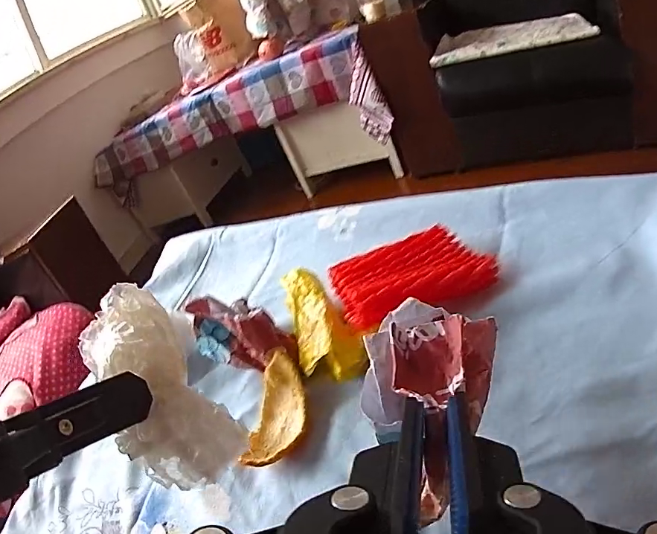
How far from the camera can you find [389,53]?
1215mm

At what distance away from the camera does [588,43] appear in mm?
991

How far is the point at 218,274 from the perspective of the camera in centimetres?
44.1

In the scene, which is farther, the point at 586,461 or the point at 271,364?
the point at 271,364

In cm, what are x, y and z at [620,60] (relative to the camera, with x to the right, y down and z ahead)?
(74.9, -58.1, 96.0)

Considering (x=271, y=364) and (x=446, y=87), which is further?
(x=446, y=87)

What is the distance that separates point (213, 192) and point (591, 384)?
1.98 m

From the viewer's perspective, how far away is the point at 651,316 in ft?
0.66

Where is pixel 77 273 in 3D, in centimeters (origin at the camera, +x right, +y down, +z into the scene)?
(-61.9, 0.7, 99.9)

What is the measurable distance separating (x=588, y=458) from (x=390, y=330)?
0.11 metres

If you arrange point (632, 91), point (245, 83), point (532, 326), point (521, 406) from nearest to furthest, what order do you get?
1. point (521, 406)
2. point (532, 326)
3. point (632, 91)
4. point (245, 83)

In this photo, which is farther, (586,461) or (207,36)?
(207,36)

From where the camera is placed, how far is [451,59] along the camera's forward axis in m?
1.16

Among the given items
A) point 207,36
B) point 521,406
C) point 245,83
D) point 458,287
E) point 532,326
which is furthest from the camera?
point 207,36

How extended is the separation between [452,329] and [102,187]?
2.08 meters

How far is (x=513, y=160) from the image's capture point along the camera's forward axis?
4.200ft

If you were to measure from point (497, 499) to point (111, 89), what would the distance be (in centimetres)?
230.4

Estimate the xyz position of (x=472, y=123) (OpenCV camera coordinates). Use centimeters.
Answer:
(40.4, -42.7, 125.0)

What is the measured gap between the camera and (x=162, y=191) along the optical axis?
74.68 inches

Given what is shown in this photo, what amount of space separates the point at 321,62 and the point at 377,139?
30.7 cm

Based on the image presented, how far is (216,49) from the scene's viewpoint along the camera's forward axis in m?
1.70

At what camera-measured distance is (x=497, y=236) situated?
1.009 feet

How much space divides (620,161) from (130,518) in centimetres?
137.5
